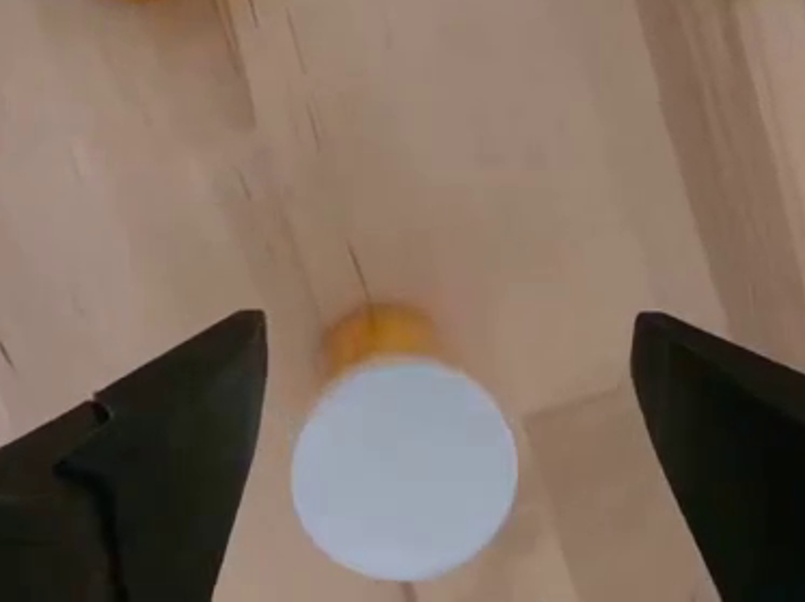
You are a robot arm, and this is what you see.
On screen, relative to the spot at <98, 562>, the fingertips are higher.
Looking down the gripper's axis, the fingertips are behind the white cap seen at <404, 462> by 0.013 metres.
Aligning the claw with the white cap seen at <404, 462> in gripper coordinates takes 0.009 metres to the left and 0.035 metres down.
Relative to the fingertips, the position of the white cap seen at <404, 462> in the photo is lower.
